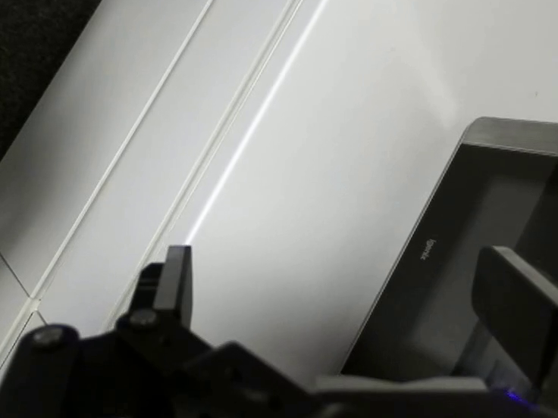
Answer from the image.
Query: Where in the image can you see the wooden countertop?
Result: This photo doesn't show any wooden countertop.
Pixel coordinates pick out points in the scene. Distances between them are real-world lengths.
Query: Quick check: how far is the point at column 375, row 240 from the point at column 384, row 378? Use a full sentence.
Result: Measured point to point, the point at column 375, row 240 and the point at column 384, row 378 are 15.4 cm apart.
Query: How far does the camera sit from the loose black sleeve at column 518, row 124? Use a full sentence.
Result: I can't find the loose black sleeve in this picture.
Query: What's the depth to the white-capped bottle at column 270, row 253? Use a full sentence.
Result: I can't answer that: there isn't a white-capped bottle in the photo.
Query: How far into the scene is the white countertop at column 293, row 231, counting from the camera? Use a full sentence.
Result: The camera is separated from the white countertop at column 293, row 231 by 54.0 cm.
